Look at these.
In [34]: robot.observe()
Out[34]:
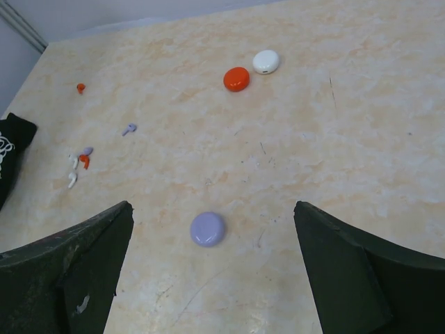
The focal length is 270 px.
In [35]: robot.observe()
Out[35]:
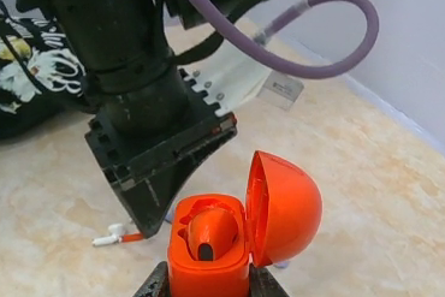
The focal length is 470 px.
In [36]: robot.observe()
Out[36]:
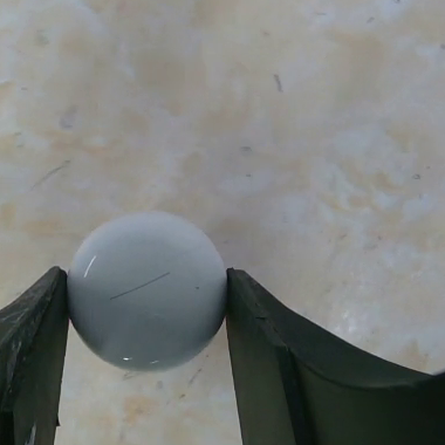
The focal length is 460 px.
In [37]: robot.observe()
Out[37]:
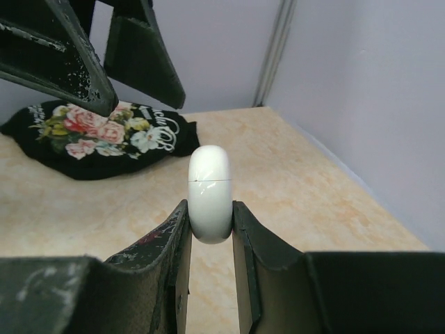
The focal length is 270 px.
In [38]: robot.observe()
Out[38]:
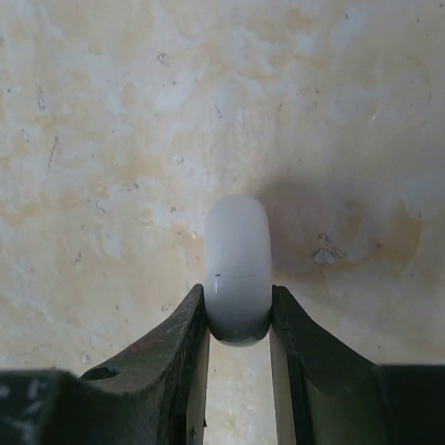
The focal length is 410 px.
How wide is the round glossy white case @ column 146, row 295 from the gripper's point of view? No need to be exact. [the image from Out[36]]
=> 0.05 m.
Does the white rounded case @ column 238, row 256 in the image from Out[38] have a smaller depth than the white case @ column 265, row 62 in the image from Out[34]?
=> Yep.
